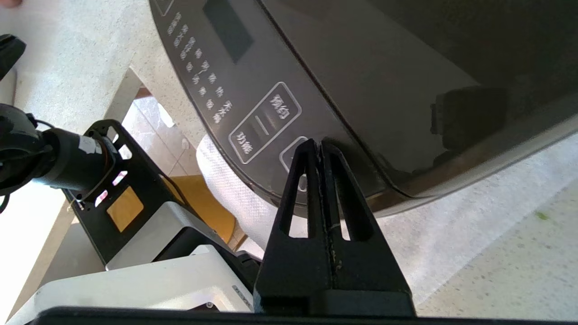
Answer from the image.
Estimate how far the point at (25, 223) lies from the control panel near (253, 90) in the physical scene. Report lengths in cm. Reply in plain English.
It's about 84.7 centimeters.
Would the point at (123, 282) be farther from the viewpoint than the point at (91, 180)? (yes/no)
no
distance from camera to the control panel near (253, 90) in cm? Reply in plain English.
Its depth is about 15.0 centimeters.
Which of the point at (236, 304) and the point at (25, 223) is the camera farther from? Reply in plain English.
I think the point at (25, 223).
